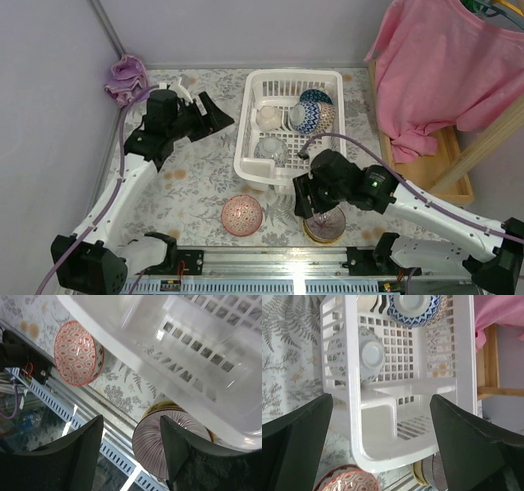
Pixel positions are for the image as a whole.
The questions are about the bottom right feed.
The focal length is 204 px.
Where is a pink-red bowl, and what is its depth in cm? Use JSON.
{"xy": [347, 484], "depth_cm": 32.4}
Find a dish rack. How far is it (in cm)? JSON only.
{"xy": [348, 346], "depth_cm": 23.3}
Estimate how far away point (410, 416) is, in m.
0.485
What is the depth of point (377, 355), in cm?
36.1
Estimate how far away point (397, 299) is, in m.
0.380
